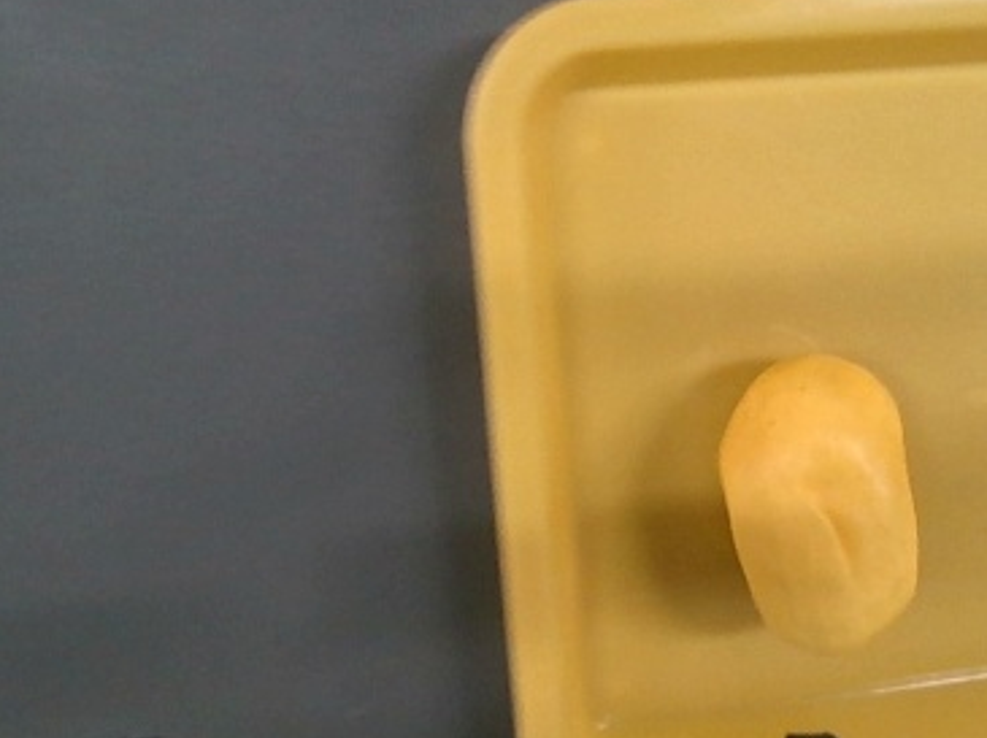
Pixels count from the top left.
### Across, is the potato at 812,452 bigger than 3 inches?
no

### What's the camera's distance to the potato at 812,452?
11.5 inches

### I need the length of the potato at 812,452.
3.5 inches

